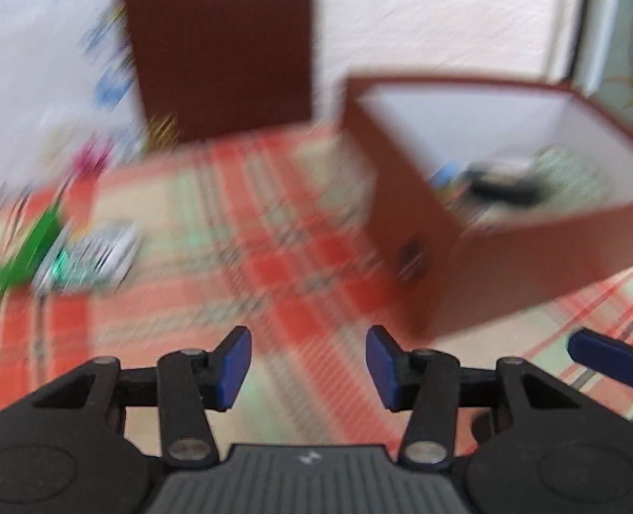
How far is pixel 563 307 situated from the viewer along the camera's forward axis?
0.272 m

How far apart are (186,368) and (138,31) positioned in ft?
1.192

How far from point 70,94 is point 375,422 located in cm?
39.8

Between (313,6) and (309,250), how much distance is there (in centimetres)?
27.7

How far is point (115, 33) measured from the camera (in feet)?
1.010

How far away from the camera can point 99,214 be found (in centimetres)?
32.4

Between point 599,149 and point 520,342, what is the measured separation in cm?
24.9

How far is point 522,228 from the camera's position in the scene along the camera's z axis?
0.579 ft

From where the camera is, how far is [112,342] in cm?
23.5

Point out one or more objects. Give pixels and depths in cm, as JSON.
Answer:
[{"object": "open brown box", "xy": [430, 238], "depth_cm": 20.8}, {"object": "brown lid", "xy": [216, 35], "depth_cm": 35.4}, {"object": "red plaid cloth", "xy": [232, 238], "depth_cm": 31.3}, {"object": "silvery packet", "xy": [90, 257], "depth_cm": 25.4}]

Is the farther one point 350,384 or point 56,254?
point 56,254

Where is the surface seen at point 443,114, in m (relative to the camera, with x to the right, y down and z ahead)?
(0.117, -0.129, 0.337)

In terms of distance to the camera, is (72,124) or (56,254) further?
(72,124)

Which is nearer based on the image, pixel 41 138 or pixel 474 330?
pixel 474 330

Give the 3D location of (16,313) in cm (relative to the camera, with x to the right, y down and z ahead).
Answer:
(-22.6, 4.6, 23.8)

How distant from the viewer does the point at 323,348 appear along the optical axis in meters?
0.245

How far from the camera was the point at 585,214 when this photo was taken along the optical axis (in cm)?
18.5

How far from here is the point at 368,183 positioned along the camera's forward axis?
27.6 cm
